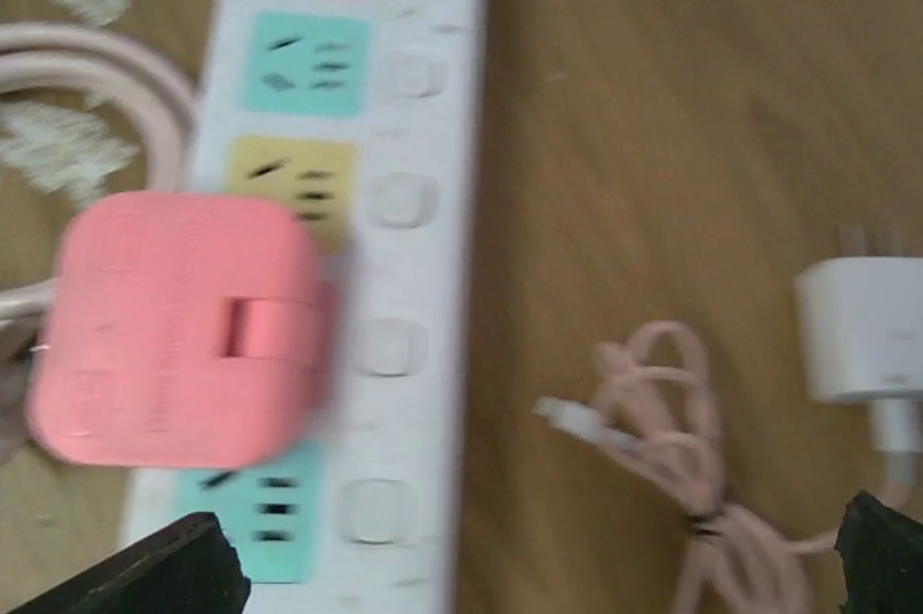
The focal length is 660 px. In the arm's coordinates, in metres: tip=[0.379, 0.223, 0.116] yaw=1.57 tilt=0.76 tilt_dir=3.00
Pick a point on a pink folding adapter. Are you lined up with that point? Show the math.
Pink folding adapter: pixel (183, 343)
Spot straight below the gripper: (494, 533)
Offset right in the image ≈ -0.075 m
Offset up in the image ≈ 0.042 m
Image right, in the arm's axes = (cos(yaw), sin(yaw)) = (cos(1.57), sin(1.57)) = (0.001, 1.000)
Image up, in the arm's axes = (-sin(yaw), cos(yaw)) = (-1.000, 0.001)
Move = offset right × image right + offset up × image up = -0.075 × (0.001, 1.000) + 0.042 × (-1.000, 0.001) = (-0.042, -0.075) m
Target = tip + move = (0.379, 0.223) + (-0.042, -0.075) = (0.337, 0.148) m
Distance to move = √((-0.042)² + (-0.075)²) = 0.086 m
Lined up (within 0.02 m)? 0.086 ≥ 0.02, so no
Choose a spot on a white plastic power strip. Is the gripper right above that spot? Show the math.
White plastic power strip: pixel (345, 59)
Spot straight below the gripper: (494, 533)
Offset right in the image ≈ -0.047 m
Offset up in the image ≈ 0.134 m
Image right, in the arm's axes = (cos(yaw), sin(yaw)) = (cos(1.57), sin(1.57)) = (0.001, 1.000)
Image up, in the arm's axes = (-sin(yaw), cos(yaw)) = (-1.000, 0.001)
Move = offset right × image right + offset up × image up = -0.047 × (0.001, 1.000) + 0.134 × (-1.000, 0.001) = (-0.134, -0.047) m
Target = tip + move = (0.379, 0.223) + (-0.134, -0.047) = (0.245, 0.176) m
Distance to move = √((-0.134)² + (-0.047)²) = 0.142 m
Lined up (within 0.02 m)? 0.142 ≥ 0.02, so no
